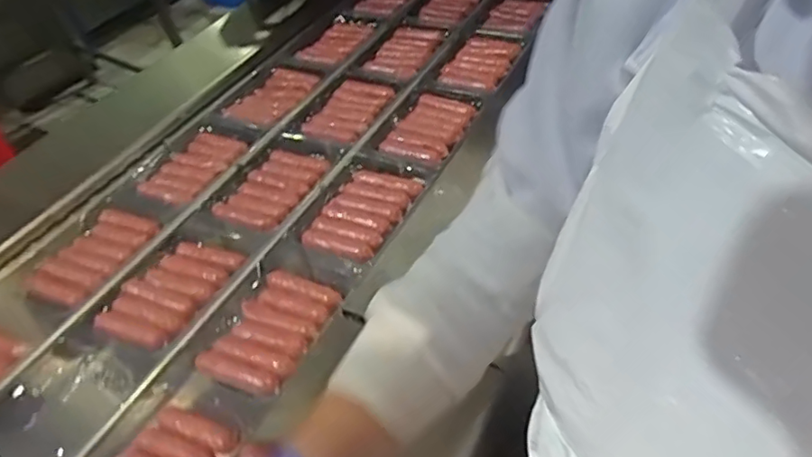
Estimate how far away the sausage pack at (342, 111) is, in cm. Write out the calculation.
Opposite edges: (301, 131), (394, 90)
Real span ≈ 14.8 cm
Span in pixels = √((394 − 301)² + (131 − 90)²) = 102 px
Focal length ≈ 580 px
Distance from the camera = focal length × real span / span in pixels = 580 × 14.8 / 102 = 84.2 cm
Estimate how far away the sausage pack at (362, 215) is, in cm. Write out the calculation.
Opposite edges: (302, 243), (423, 181)
Real span ≈ 16.2 cm
Span in pixels = √((423 − 302)² + (243 − 181)²) = 136 px
Distance from the camera = focal length × real span / span in pixels = 580 × 16.2 / 136 = 69.1 cm
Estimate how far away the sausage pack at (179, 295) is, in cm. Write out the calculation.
Opposite edges: (94, 326), (246, 257)
Real span ≈ 18.2 cm
Span in pixels = √((246 − 94)² + (326 − 257)²) = 167 px
Distance from the camera = focal length × real span / span in pixels = 580 × 18.2 / 167 = 63.2 cm
